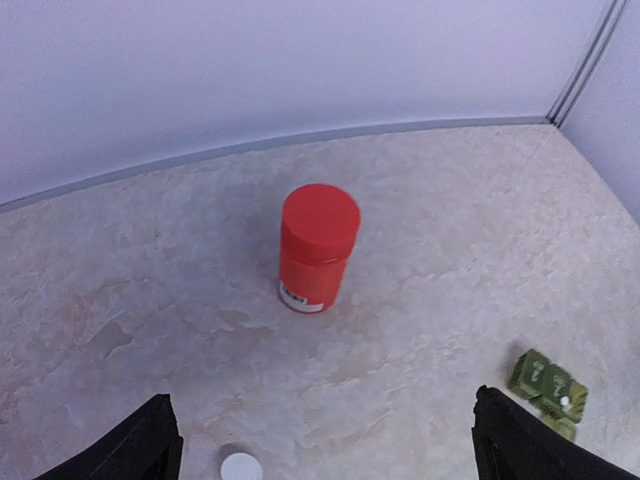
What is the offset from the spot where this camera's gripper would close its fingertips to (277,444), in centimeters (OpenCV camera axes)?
(-3.4, 10.2, 13.9)

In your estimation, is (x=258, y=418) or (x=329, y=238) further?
(x=258, y=418)

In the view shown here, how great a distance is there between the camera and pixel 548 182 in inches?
18.22

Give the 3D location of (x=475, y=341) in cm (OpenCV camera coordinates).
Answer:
(14.4, 9.4, 30.1)

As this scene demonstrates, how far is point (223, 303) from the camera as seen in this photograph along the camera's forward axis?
29.5 cm

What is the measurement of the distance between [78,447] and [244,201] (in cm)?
28.6

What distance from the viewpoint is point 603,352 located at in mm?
302

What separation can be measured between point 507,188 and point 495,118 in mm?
217

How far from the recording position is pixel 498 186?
0.434 m

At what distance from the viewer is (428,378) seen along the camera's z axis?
0.906 feet

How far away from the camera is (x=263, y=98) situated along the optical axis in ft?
1.311

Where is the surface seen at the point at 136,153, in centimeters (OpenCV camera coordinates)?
(-22.7, -10.7, 38.6)

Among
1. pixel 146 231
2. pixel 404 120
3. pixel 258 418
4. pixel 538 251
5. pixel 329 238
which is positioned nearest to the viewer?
pixel 329 238

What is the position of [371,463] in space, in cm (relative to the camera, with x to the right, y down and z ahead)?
(3.8, 17.0, 23.1)

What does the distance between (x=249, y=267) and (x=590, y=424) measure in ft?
1.260

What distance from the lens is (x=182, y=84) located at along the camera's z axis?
0.341 meters

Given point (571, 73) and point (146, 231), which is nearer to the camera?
point (146, 231)

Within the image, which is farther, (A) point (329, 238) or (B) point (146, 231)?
(B) point (146, 231)

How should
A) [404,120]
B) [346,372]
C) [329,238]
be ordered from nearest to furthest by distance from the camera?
[329,238] < [346,372] < [404,120]

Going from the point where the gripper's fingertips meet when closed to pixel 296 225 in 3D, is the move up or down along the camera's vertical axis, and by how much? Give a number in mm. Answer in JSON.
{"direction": "up", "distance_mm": 60}

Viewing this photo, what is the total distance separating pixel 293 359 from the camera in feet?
0.900

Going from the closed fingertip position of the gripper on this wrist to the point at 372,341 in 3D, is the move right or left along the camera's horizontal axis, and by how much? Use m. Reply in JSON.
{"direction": "right", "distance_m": 0.042}

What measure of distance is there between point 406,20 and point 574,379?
440mm

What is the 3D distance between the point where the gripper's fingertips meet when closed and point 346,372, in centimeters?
18.8

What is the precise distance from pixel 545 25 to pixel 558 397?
1.795 feet

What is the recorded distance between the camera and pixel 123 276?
0.968 feet

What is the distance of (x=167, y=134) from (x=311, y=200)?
0.841 ft
